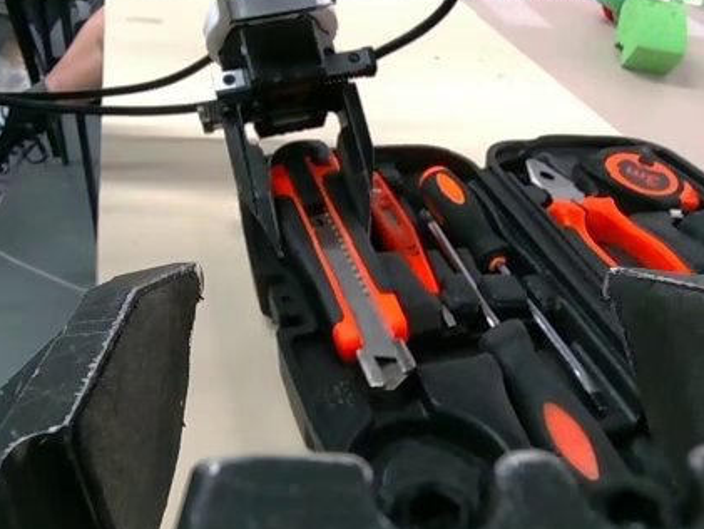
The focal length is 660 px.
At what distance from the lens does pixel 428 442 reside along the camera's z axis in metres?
0.239

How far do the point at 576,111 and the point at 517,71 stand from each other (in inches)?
3.40

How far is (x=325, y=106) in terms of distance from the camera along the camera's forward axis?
1.016 feet

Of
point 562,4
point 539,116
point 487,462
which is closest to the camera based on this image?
point 487,462

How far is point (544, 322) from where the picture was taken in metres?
0.290

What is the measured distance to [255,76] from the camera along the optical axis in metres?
0.279

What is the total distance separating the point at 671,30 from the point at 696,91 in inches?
2.55

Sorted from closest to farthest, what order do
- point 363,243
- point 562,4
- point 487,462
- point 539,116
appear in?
1. point 487,462
2. point 363,243
3. point 539,116
4. point 562,4

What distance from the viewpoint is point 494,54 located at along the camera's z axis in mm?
622

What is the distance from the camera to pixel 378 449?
0.234 meters

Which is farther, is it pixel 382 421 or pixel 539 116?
pixel 539 116

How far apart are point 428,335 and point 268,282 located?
72 mm

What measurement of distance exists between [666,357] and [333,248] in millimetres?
213

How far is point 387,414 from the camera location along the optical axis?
24.3 centimetres

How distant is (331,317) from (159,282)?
0.178 metres

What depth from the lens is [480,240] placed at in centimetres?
33.3

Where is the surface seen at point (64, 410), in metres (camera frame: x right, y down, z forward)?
(-0.026, 0.013, 0.059)

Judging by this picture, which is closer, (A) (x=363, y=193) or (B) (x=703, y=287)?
(B) (x=703, y=287)

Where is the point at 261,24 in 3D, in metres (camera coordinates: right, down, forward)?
(-0.037, -0.098, 0.269)

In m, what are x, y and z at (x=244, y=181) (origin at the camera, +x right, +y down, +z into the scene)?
(-0.047, -0.037, 0.292)

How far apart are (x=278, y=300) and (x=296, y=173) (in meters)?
0.078

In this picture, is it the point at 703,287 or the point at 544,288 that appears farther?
the point at 544,288

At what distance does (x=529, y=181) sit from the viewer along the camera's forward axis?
0.394m
